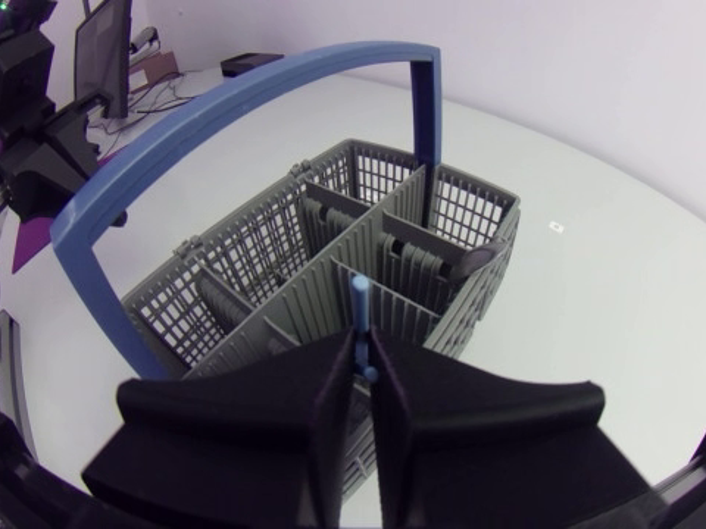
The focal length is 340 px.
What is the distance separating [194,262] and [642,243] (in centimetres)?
49.3

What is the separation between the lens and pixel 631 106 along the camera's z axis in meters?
0.365

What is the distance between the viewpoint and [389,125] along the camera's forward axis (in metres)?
0.547

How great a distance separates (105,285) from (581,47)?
0.654 m

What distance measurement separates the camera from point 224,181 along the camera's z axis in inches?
18.20

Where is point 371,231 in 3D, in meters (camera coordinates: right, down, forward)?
(0.011, -0.021, 0.207)

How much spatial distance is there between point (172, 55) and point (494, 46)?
6.568 ft

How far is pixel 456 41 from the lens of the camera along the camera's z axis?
0.539 meters

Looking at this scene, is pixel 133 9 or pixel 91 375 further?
pixel 133 9

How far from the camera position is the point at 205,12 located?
1.084 metres

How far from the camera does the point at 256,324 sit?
157 mm

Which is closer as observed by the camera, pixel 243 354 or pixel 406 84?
pixel 243 354

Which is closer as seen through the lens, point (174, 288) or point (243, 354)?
point (243, 354)

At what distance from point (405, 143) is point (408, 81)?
0.301 meters

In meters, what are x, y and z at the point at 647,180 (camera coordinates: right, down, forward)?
(0.529, -0.144, 0.411)

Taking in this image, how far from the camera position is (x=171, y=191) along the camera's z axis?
46.1 cm

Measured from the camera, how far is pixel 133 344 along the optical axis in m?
0.094

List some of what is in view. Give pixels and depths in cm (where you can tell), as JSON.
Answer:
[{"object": "blue-handled utensil", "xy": [361, 300]}, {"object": "grey basket", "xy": [475, 252], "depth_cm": 16.9}]
